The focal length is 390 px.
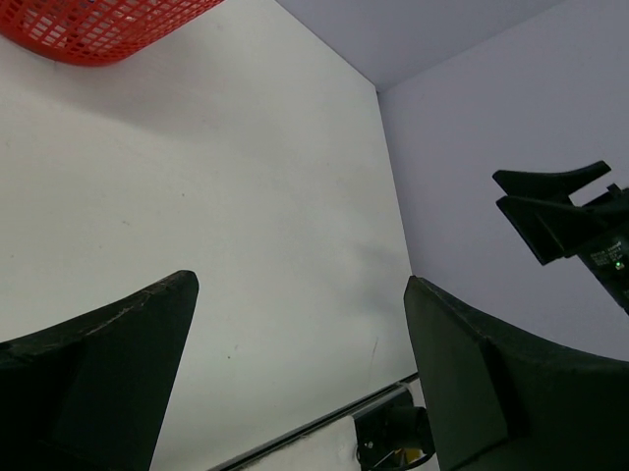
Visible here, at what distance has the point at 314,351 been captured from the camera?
0.538 metres

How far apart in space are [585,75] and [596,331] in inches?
19.81

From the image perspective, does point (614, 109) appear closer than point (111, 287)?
No

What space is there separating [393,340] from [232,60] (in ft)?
1.825

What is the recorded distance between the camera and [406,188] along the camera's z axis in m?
0.964

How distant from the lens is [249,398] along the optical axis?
42.8cm

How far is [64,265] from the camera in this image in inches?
12.20

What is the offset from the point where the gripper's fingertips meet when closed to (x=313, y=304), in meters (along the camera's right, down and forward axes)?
(0.004, 0.079, 0.412)

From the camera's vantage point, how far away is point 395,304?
0.781 meters

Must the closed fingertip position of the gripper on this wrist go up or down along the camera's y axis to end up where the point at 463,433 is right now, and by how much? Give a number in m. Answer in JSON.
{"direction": "down", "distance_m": 0.030}

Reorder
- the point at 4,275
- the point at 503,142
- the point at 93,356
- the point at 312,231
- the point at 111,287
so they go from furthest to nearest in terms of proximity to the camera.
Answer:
the point at 503,142
the point at 312,231
the point at 111,287
the point at 4,275
the point at 93,356

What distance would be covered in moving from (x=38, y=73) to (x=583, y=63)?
91.6cm

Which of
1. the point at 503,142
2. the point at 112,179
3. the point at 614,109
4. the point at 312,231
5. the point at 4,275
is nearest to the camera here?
the point at 4,275

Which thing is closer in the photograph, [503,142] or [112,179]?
[112,179]

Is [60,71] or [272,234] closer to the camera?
[60,71]

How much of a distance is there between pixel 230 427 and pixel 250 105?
0.421 m

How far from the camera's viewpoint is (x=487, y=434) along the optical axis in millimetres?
79

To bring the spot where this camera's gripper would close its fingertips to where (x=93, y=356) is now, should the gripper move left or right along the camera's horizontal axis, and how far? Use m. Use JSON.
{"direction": "left", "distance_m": 0.041}

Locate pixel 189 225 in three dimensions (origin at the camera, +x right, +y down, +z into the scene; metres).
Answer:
(-0.136, -0.015, 0.419)

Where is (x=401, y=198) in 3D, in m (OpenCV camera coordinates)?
(0.218, -0.102, 0.968)

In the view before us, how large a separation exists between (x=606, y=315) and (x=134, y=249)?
31.55 inches

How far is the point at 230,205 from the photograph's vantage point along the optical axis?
477mm

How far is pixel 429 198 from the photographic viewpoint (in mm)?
927

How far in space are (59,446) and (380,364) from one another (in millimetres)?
651

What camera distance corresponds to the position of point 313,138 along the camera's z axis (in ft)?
2.218

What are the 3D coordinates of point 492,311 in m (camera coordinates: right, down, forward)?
(0.382, 0.155, 0.822)

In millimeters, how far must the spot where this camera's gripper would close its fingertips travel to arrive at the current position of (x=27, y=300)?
249
